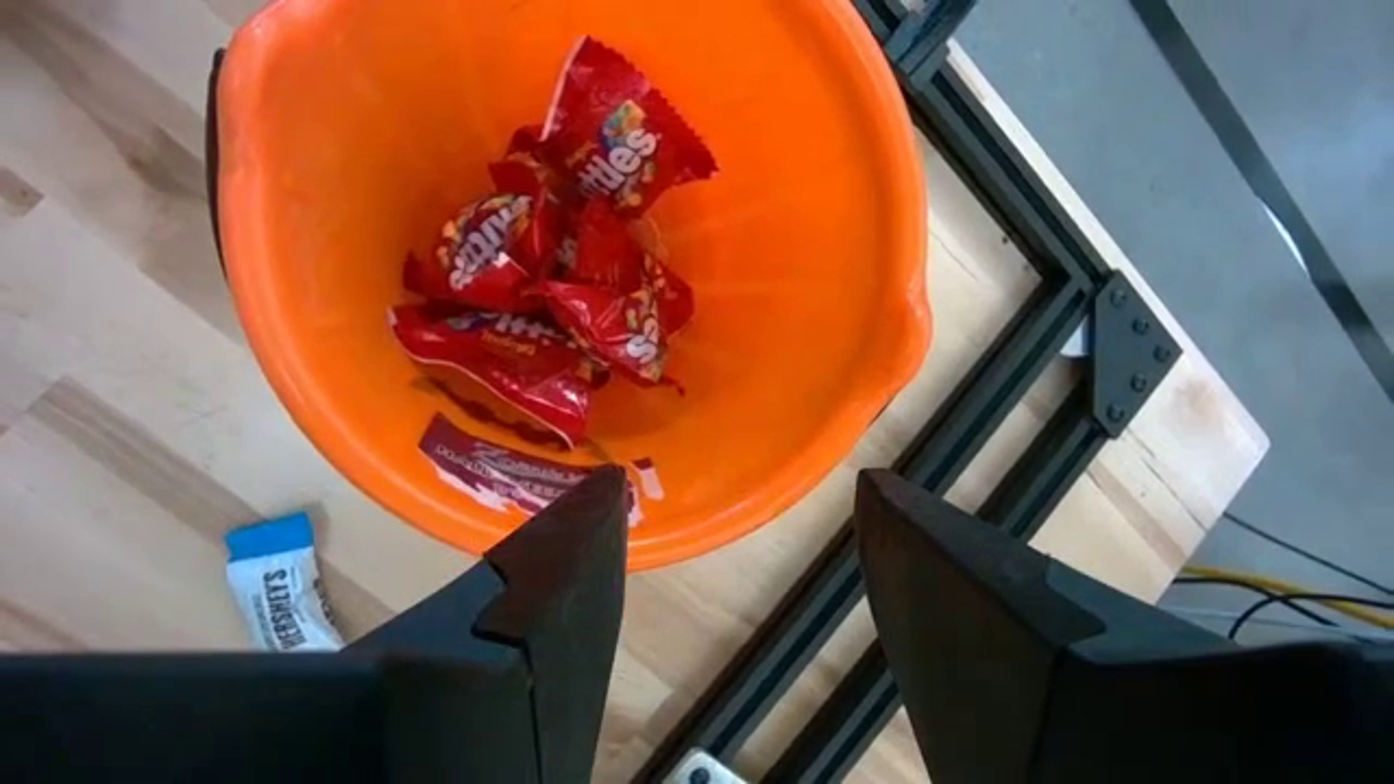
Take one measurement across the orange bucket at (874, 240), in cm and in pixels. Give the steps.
True size ≈ 16.4 cm
Edge pixels: (229, 285), (926, 285)
Apparent size = 926 − 229 = 697 px
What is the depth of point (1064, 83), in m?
1.328
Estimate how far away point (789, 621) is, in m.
0.324
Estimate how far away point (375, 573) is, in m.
0.285
